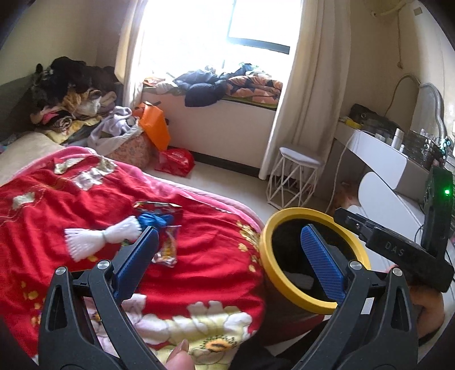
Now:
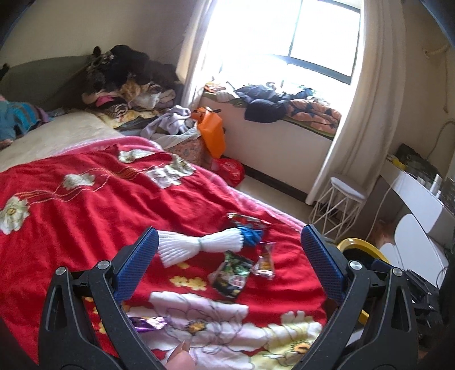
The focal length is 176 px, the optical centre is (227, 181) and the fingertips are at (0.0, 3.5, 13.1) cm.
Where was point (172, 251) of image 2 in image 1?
[78, 246]
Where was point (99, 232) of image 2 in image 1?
[33, 240]
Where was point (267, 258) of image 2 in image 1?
[169, 243]
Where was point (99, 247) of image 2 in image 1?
[32, 253]
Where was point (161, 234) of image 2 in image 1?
[70, 231]
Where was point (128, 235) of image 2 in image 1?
[52, 238]
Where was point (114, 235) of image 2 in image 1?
[43, 240]
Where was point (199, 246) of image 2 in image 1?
[103, 239]
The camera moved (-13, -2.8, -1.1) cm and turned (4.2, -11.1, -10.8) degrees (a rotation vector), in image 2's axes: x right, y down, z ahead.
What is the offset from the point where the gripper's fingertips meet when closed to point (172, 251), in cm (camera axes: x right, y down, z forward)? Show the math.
Same point in image 1: (78, 246)
Lens distortion: too large to triangulate
Depth ≈ 23.7 cm
Right of the camera ≈ -8.2 cm
Down from the camera ≈ 10.4 cm
Offset = (right, down, depth) − fingertips = (-8.2, 10.4, 23.7) − (0.0, 3.5, 13.1) = (-8.2, 6.9, 10.6) cm
Between the fingers? no
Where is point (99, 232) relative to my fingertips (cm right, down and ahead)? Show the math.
Same point in image 1: (33, 240)
Lens distortion: too large to triangulate
Depth ≈ 22.3 cm
Right of the camera ≈ -20.9 cm
Down from the camera ≈ 8.5 cm
Offset = (right, down, depth) − fingertips = (-20.9, 8.5, 22.3) − (0.0, 3.5, 13.1) = (-20.9, 5.0, 9.2) cm
Between the fingers? no
